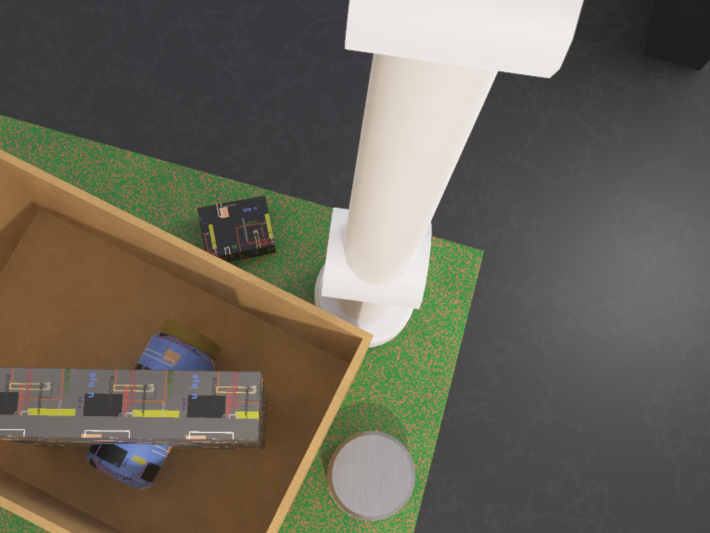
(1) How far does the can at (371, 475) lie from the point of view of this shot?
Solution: 0.916 m
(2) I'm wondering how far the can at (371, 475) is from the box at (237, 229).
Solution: 0.281 m
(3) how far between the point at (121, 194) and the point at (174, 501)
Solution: 0.324 m
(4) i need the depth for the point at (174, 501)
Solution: 0.932 m
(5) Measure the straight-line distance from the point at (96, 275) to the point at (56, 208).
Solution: 0.084 m
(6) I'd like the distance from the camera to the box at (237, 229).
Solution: 0.971 m
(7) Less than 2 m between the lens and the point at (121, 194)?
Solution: yes
